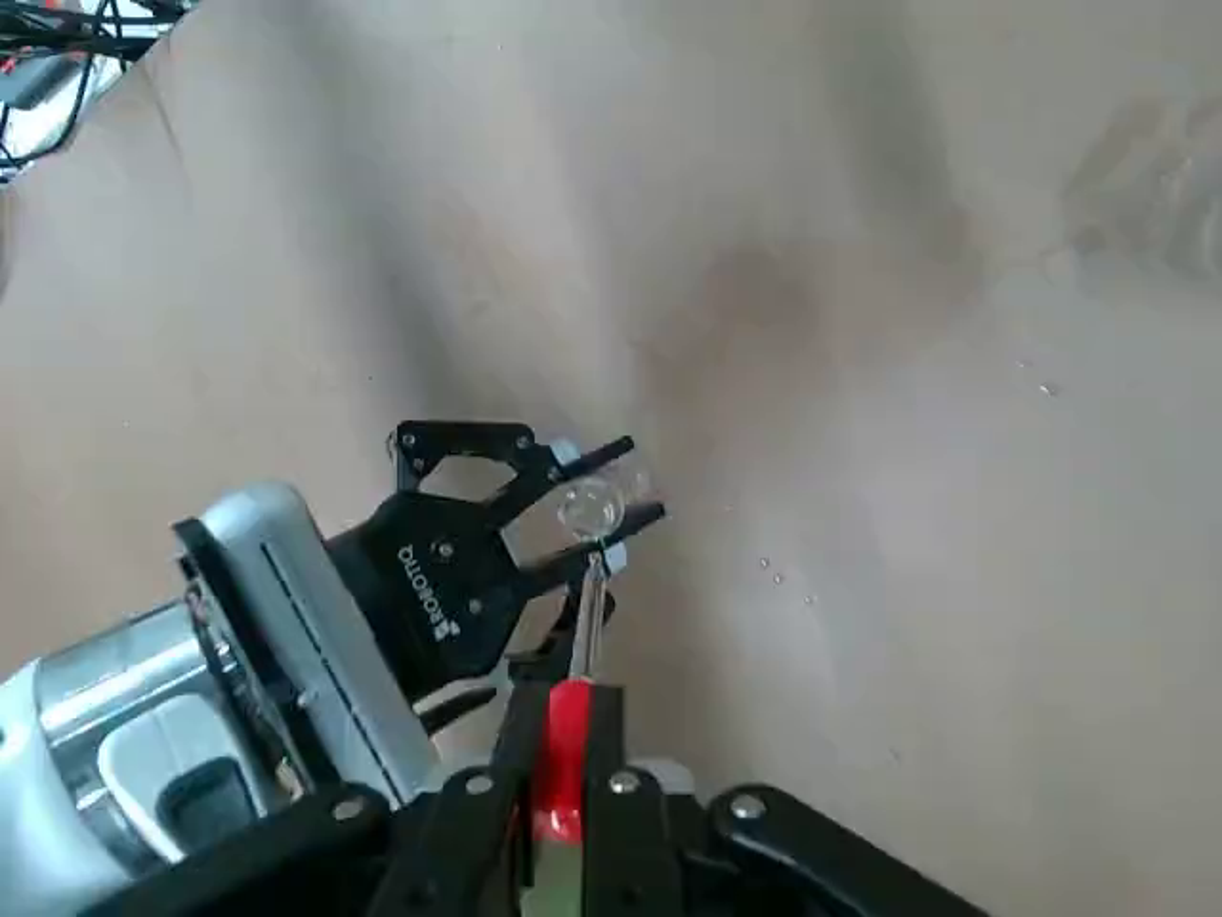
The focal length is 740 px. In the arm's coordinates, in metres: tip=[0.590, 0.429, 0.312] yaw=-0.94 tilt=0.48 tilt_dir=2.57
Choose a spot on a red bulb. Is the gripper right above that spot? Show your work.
Red bulb: at (564, 759)
Where the gripper would land: (835, 417)
Error right in the picture ≈ 0.011 m (measured in the arm's xy plane; from this camera angle, the point appears left of the landing spot)
Error up in the picture ≈ 0.010 m (measured in the arm's xy plane; from this camera angle, the point appears below the landing spot)
Picture right, in the arm's axes = (cos(yaw), sin(yaw)) = (cos(-0.94), sin(-0.94)) = (0.590, -0.808)
Picture up, in the arm's axes = (-sin(yaw), cos(yaw)) = (0.808, 0.590)
Move = error right × picture right + error up × picture up = 0.011 × (0.590, -0.808) + 0.010 × (0.808, 0.590) = (0.015, -0.003) m
New position = tip + move = (0.590, 0.429) + (0.015, -0.003) = (0.605, 0.426) m
Length of the move = √(0.015² + (-0.003)²) = 0.015 m
Lined up (within 0.02 m)? 0.015 < 0.02, so yes
